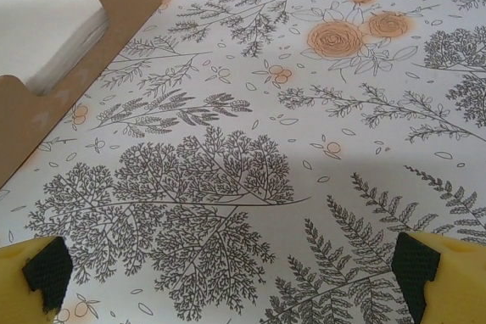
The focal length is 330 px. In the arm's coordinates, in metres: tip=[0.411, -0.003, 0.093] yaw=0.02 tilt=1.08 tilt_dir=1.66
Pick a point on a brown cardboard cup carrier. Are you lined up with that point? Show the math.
Brown cardboard cup carrier: pixel (4, 124)
Going straight down, the gripper lands at: (254, 298)
Error right in the image: about -0.141 m
Error up in the image: about 0.091 m
Image right, in the arm's axes = (cos(yaw), sin(yaw)) = (cos(0.02), sin(0.02)) = (1.000, 0.020)
Image up, in the arm's axes = (-sin(yaw), cos(yaw)) = (-0.020, 1.000)
Move = error right * image right + error up * image up = -0.141 * (1.000, 0.020) + 0.091 * (-0.020, 1.000) = (-0.143, 0.088) m
Target = tip + move = (0.411, -0.003) + (-0.143, 0.088) = (0.268, 0.085) m
Distance to move = sqrt((-0.143)^2 + 0.088^2) = 0.168 m
Lined up (within 0.02 m)? 0.168 >= 0.02, so no
